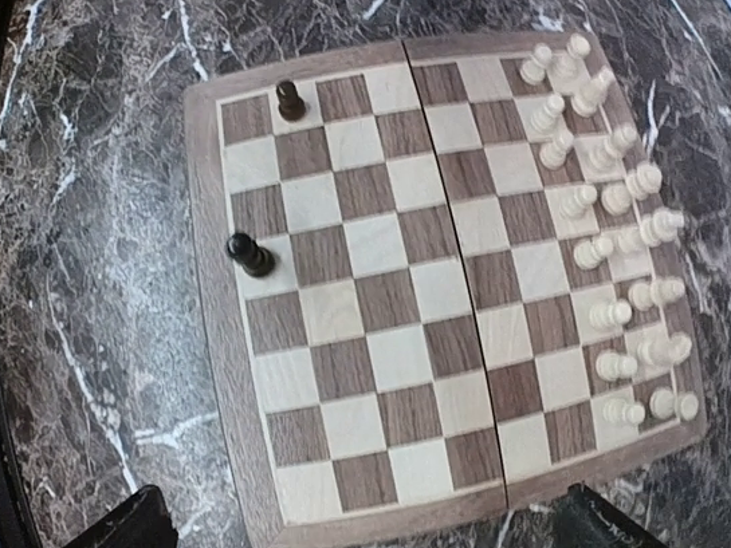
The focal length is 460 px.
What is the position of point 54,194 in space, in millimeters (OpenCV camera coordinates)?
(-225, -59, 277)

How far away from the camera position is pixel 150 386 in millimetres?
256

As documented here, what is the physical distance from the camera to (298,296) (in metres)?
0.240

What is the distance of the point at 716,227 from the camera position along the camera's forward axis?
0.273 m

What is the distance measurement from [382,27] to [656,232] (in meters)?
0.227

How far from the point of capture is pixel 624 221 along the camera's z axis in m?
0.247

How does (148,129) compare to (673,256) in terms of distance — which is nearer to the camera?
(673,256)

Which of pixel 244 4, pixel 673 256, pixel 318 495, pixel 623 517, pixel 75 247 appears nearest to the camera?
pixel 623 517

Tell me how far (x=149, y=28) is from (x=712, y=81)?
47.1cm

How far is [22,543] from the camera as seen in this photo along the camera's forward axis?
0.764ft

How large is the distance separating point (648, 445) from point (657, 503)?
0.208ft

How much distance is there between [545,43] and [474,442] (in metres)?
0.256

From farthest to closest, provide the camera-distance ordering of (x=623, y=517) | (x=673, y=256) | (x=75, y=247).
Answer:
(x=75, y=247), (x=673, y=256), (x=623, y=517)

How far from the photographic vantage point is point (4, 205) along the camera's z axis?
276mm

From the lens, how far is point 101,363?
258 mm

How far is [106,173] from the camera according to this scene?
28.0cm

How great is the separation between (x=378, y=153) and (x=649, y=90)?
0.753 feet

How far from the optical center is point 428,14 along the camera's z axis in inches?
11.82

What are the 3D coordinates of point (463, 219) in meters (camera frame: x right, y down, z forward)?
(0.053, -0.030, 0.246)

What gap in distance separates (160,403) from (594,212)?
286 millimetres

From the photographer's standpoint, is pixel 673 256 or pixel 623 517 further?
pixel 673 256

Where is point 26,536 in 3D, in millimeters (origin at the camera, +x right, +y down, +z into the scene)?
(-250, 191, 234)
